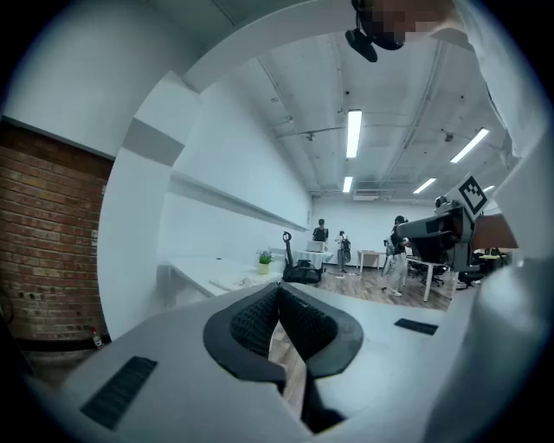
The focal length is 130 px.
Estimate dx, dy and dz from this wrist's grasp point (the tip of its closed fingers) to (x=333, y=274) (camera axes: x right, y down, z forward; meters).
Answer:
(1.858, 1.799, 3.871)

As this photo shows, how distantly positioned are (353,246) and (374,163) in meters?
3.546

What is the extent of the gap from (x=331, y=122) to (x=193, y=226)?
3049 millimetres

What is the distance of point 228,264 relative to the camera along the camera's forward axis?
3.803ft

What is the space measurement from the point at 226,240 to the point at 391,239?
3065mm

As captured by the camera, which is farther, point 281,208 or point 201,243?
point 281,208

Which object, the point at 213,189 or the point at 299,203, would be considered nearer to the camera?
the point at 213,189

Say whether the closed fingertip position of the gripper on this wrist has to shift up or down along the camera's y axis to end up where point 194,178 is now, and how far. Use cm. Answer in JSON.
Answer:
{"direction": "up", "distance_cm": 42.3}

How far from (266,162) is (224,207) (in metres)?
1.171

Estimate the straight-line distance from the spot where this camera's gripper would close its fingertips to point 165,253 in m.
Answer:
1.295

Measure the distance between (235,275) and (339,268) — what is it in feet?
16.599

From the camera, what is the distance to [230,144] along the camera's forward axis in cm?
142.0

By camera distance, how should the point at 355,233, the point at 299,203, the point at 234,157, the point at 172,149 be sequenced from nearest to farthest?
1. the point at 172,149
2. the point at 234,157
3. the point at 299,203
4. the point at 355,233

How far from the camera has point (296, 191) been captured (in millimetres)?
3928

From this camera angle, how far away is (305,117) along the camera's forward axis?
221.9 centimetres

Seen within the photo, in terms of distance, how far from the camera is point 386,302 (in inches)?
74.89

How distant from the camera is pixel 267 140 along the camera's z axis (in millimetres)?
2216

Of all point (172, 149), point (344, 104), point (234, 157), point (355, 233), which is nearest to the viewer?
point (172, 149)

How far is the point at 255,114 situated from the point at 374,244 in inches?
252.65

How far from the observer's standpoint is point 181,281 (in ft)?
3.375

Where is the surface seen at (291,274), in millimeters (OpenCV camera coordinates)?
(227, 923, 2070)

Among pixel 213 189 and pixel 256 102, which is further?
pixel 256 102

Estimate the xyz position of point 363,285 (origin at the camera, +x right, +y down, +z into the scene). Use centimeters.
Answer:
(231.5, 179.0, 296.9)

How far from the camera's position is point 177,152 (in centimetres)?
75.9

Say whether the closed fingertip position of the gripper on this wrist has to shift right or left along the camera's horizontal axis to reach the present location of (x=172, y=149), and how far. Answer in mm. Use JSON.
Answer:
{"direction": "left", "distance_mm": 749}

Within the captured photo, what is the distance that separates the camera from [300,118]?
89.57 inches

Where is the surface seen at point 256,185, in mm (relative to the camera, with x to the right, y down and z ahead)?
(-325, -524, 1988)
